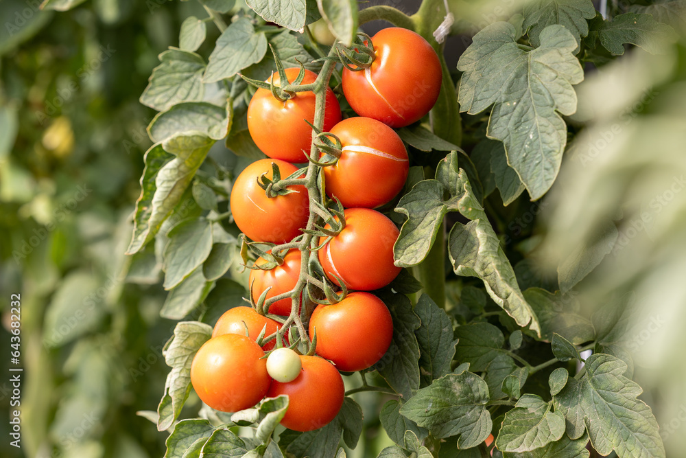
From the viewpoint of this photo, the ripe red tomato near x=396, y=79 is 18.2 inches away.
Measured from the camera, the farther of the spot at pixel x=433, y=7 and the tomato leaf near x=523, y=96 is the spot at pixel x=433, y=7.
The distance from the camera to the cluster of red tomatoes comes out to 17.5 inches.
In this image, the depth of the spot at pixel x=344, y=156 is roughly 17.9 inches.
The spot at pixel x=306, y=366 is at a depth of 17.2 inches.
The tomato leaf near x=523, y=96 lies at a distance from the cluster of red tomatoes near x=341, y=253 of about 5.9 inches.
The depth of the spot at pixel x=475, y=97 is 17.9 inches.
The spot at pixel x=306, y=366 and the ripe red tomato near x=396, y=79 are 7.5 inches apart.
